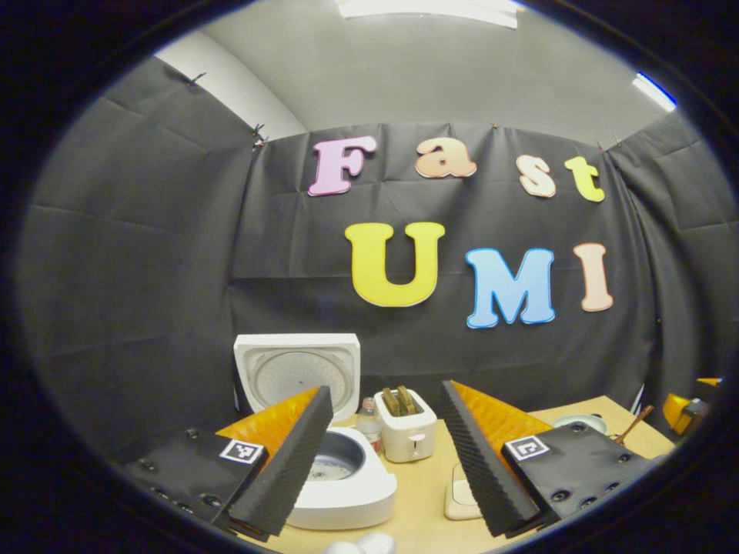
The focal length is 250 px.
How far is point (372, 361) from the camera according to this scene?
2.808ft

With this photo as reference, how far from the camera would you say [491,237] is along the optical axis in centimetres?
82.1

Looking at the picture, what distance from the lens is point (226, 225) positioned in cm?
96.2

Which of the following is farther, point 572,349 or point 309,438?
point 572,349

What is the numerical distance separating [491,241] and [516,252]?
0.354 feet

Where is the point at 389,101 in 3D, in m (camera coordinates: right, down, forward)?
(0.178, -2.087, 1.930)

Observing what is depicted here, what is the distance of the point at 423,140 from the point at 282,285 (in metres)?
0.955

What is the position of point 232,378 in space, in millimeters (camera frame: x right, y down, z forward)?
(-619, 512, 889)

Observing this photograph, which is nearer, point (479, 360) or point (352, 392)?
point (352, 392)

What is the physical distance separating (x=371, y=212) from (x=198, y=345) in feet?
2.978

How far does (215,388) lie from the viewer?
77.1 cm

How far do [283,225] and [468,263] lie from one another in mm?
770

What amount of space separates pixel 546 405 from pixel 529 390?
15.7 centimetres

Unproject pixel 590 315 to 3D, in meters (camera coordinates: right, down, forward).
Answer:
(0.891, 0.172, 0.679)

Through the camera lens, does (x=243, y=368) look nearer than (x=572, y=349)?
Yes

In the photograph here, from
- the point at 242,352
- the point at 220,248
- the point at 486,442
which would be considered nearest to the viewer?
the point at 486,442

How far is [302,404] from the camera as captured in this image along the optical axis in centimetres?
12.0

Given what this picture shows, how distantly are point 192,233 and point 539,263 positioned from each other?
1.330 metres

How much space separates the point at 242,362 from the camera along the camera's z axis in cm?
42.5

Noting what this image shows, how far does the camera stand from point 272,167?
3.488 feet

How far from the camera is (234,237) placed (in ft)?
3.333

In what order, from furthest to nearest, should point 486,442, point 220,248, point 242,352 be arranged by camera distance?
1. point 220,248
2. point 242,352
3. point 486,442

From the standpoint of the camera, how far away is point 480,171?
0.863m
